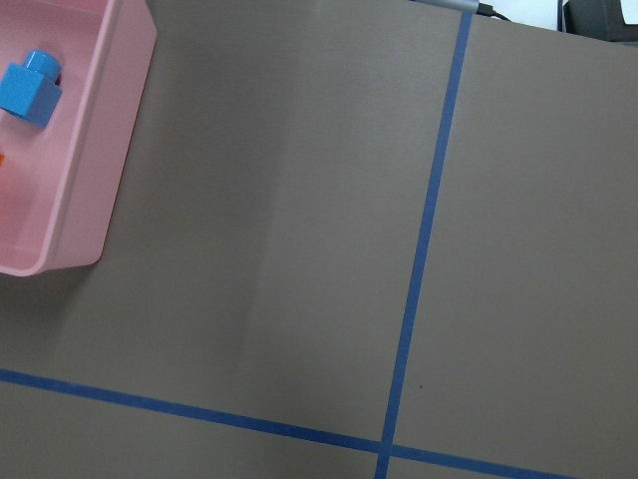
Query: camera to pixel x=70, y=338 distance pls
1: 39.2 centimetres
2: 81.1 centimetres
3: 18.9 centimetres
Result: 1
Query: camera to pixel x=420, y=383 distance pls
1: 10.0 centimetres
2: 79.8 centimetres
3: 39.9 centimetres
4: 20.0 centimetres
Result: 3
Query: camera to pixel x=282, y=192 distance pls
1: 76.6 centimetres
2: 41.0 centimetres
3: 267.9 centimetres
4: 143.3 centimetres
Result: 2
